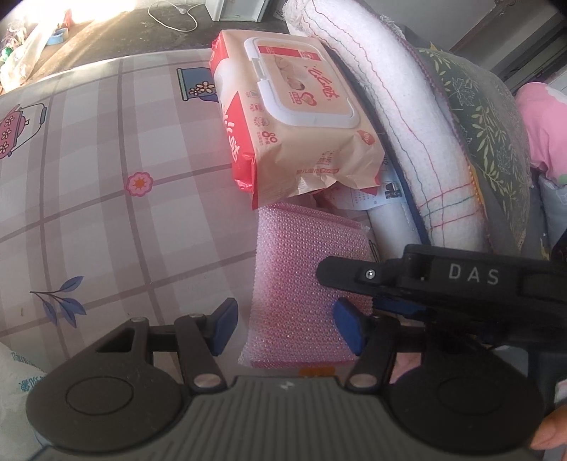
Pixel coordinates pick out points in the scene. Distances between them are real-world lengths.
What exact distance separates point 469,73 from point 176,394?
1.265 feet

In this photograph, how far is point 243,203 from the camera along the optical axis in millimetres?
192

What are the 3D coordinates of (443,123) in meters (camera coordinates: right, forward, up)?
(0.126, 0.170, 0.096)

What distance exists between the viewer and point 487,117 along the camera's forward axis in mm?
204

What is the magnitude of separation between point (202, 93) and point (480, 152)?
276 millimetres

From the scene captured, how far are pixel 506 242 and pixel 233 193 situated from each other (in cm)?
22.6

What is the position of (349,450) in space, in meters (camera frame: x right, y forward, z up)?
(0.012, 0.038, -0.040)

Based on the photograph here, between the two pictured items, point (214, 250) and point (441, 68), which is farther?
point (441, 68)

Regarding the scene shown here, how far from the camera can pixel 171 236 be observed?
16.8 centimetres

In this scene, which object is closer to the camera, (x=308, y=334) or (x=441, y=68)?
(x=308, y=334)

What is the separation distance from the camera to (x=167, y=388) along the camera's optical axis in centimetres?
5.4

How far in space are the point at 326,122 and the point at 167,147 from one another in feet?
0.40

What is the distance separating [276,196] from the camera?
0.579ft

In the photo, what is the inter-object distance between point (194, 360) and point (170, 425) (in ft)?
0.09

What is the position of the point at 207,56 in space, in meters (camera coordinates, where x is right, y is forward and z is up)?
(-0.086, 0.228, 0.205)

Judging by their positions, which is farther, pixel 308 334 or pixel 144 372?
pixel 308 334

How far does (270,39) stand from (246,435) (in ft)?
0.85

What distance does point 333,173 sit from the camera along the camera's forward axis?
0.18 metres

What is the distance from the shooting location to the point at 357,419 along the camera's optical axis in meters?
0.05

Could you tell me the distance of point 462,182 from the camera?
0.548 feet

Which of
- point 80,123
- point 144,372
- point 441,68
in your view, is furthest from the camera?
point 441,68

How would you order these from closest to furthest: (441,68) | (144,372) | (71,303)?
(144,372), (71,303), (441,68)

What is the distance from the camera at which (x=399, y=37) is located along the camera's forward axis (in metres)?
0.18
